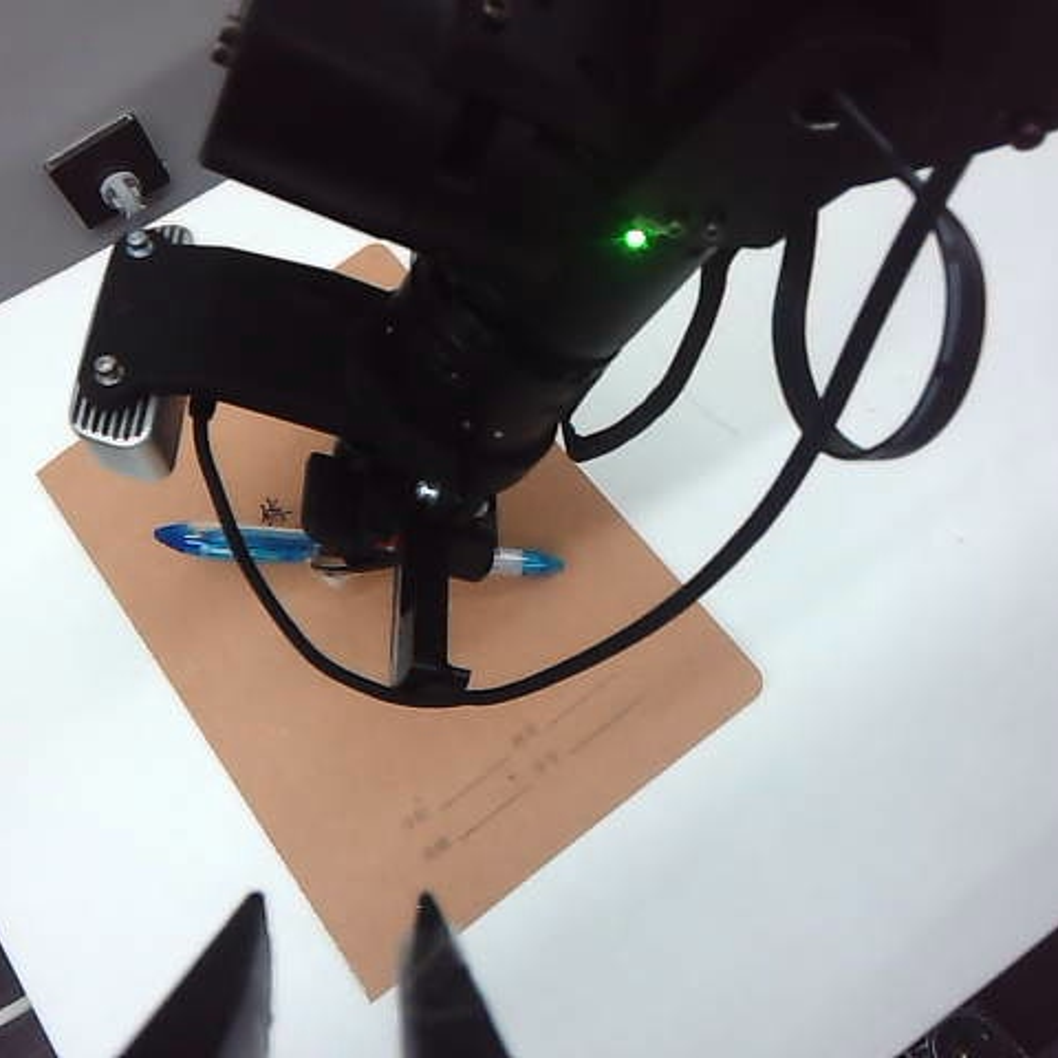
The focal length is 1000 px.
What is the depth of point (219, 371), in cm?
25.2
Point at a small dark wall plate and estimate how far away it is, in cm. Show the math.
Location: (111, 166)
Opposite edges: (66, 201), (153, 148)
Size in the image = √((153 - 66)² + (201 - 148)²) = 102 px
Real size ≈ 8.9 cm
Distance = focal length · real size / size in the image = 1000 · 8.9 / 102 = 87.3 cm
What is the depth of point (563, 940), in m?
0.35
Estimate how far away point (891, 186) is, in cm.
43.2
